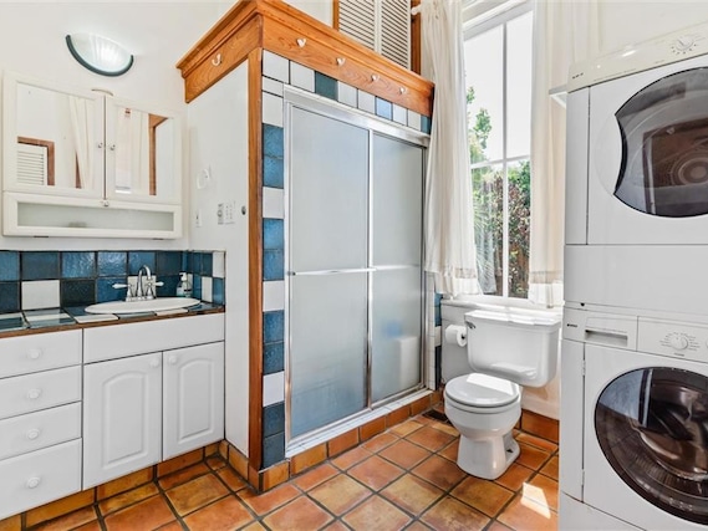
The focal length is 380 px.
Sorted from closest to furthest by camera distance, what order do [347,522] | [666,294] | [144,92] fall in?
1. [666,294]
2. [347,522]
3. [144,92]

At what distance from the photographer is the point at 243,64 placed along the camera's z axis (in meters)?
1.88

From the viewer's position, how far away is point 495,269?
258cm

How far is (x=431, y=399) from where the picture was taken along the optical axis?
108 inches

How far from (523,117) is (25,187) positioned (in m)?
2.79

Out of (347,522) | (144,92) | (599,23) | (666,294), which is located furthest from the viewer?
(144,92)

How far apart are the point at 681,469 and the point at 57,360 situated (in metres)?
2.33

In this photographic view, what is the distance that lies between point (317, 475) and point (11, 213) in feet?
6.47

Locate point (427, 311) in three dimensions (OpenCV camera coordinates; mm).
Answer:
(540, 337, 2791)

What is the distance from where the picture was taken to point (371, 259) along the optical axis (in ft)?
7.92

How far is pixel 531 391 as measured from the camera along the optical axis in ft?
7.79

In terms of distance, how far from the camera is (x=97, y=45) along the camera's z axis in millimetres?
2167

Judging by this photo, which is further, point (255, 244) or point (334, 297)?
point (334, 297)

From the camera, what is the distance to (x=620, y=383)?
1273 millimetres

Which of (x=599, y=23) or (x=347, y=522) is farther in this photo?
(x=599, y=23)

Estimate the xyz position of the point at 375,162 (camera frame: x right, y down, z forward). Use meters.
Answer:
(0.14, -0.65, 2.41)

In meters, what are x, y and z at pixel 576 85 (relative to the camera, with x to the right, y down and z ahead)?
(0.81, -0.66, 1.37)

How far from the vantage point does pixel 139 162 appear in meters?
2.25

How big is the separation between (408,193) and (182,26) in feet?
5.85

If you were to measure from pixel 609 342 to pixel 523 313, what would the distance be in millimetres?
1015

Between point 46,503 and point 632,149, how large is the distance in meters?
2.62

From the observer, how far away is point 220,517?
1675mm

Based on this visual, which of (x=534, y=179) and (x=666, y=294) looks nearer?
(x=666, y=294)
